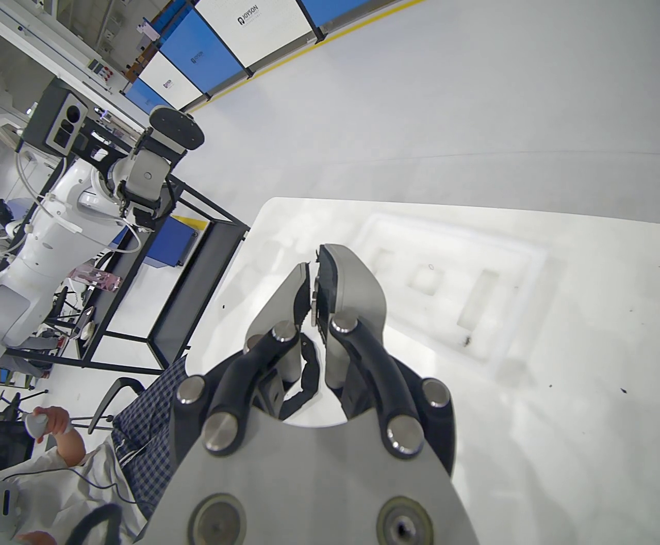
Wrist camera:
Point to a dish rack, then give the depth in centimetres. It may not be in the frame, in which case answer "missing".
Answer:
missing
Where in the image do you see a black metal rack, and how far from the camera (in centimetres)? It may not be in the frame, in which case answer "missing".
Answer:
(170,308), 130.6cm
